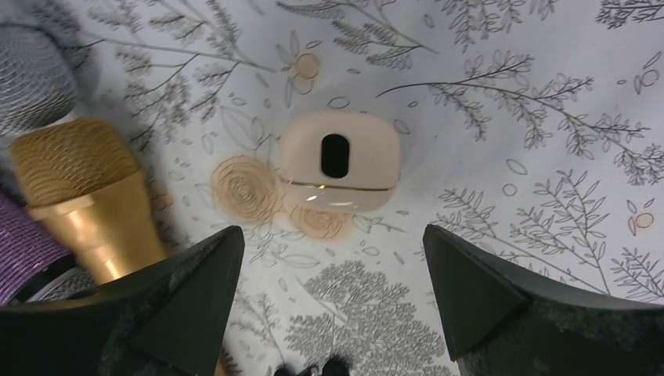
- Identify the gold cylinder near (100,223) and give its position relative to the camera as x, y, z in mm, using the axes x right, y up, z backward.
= [-106, -14, -152]
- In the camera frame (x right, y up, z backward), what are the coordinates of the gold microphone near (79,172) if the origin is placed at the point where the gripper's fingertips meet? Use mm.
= [-108, 26, 6]
